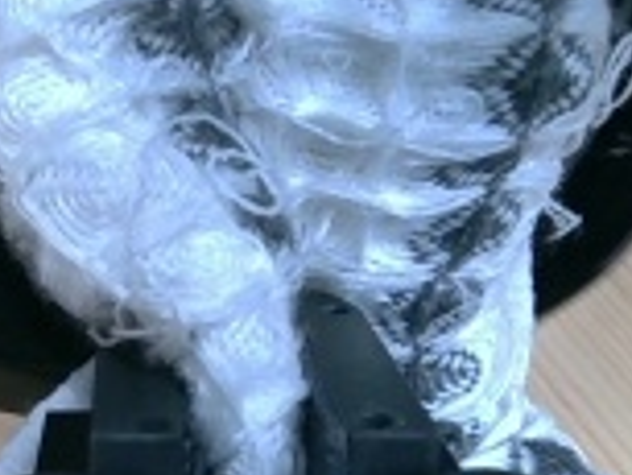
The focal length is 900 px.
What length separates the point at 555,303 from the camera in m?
0.171

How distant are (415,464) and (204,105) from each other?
0.133 ft

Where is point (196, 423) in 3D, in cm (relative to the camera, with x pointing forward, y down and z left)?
(8.1, 1.7, 1.1)

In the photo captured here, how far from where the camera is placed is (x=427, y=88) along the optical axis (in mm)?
102

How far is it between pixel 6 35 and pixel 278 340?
0.134 ft

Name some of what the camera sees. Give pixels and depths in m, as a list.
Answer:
- bunched white-and-grey cloth (287, 72): 0.097 m

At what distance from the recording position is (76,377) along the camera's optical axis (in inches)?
3.49

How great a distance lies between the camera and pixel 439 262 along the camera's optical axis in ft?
0.333

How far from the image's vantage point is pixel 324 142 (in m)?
0.098

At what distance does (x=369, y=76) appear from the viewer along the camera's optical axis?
10.0 cm

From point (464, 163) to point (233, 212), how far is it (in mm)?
28

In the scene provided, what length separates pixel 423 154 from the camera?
10.1cm

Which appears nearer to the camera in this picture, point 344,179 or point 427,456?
point 427,456

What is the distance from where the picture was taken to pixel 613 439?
159mm

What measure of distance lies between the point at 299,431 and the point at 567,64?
0.050 metres

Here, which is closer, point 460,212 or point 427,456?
point 427,456

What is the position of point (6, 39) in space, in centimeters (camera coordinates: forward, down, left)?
(8.8, -2.0, 3.1)
